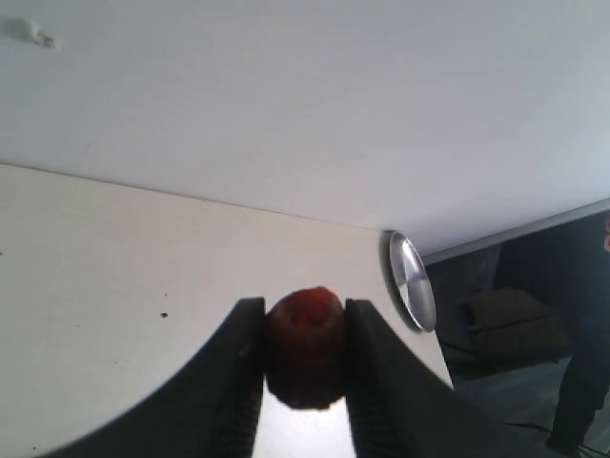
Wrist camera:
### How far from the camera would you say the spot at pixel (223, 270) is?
Approximately 0.470 m.

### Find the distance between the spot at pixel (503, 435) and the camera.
0.064 m.

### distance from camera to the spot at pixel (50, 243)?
About 0.325 m.

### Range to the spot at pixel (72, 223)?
Looks like 0.346 m.

